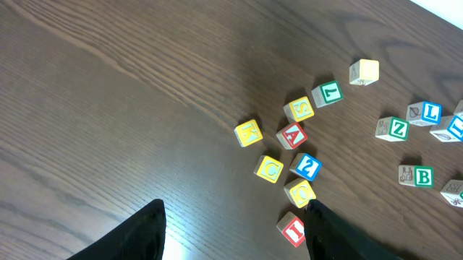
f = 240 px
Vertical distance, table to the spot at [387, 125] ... 1 inch
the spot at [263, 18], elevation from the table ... 0 inches
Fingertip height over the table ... 10 inches
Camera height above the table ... 14 inches
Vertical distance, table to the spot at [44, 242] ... 0 inches
